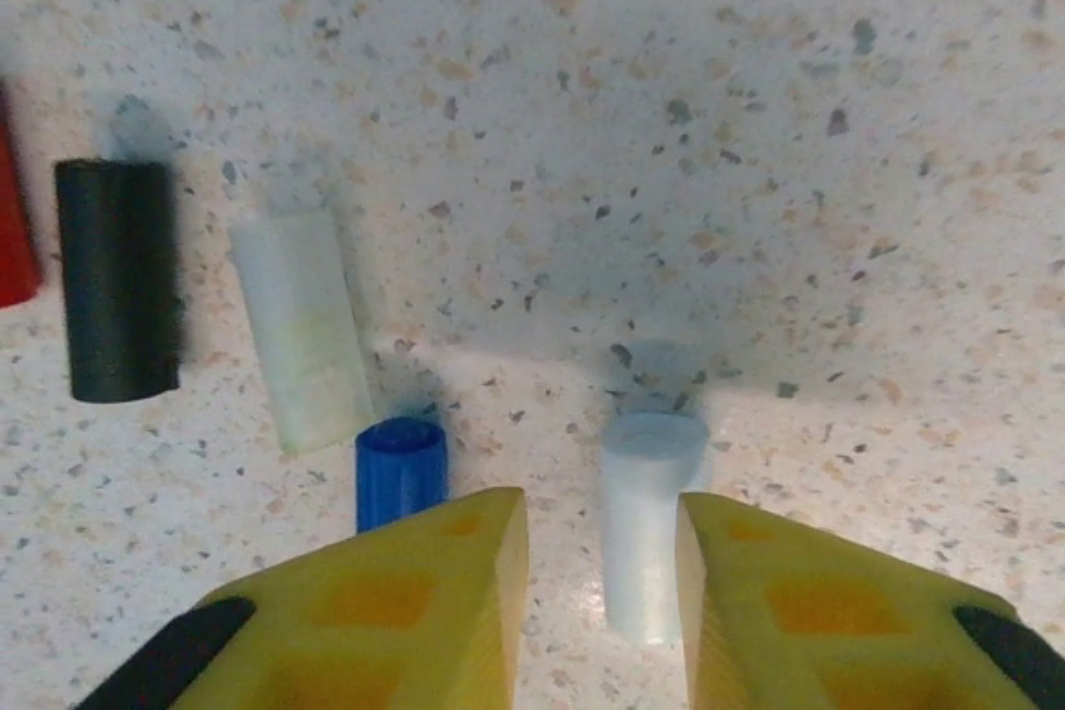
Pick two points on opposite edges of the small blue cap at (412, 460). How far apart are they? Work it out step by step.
Physical size ≈ 1.5 cm
Endpoints: (356, 482), (447, 448)
Apparent size = √((447 - 356)² + (482 - 448)²) = 97 px
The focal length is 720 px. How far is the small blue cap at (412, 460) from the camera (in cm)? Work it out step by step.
Distance from the camera = focal length × physical size / apparent size = 720 × 1.5 / 97 = 11.1 cm
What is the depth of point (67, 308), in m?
0.113
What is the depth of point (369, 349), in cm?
11.9
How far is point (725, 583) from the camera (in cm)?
6.6
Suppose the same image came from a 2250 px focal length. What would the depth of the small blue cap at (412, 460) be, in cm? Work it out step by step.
Distance from the camera = focal length × physical size / apparent size = 2250 × 1.5 / 97 = 34.8 cm
